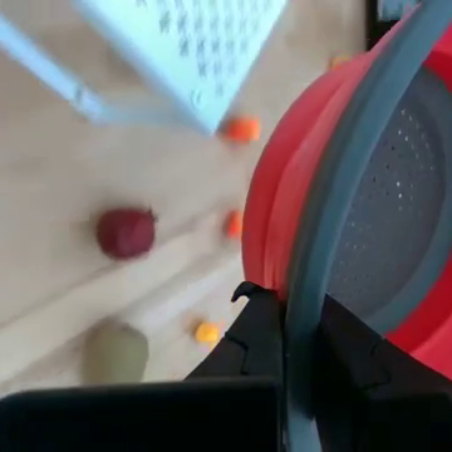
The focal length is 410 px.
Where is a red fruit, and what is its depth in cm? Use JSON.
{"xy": [126, 226], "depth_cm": 32.5}
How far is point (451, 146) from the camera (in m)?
0.171
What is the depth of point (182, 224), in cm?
41.5
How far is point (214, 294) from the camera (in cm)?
47.7
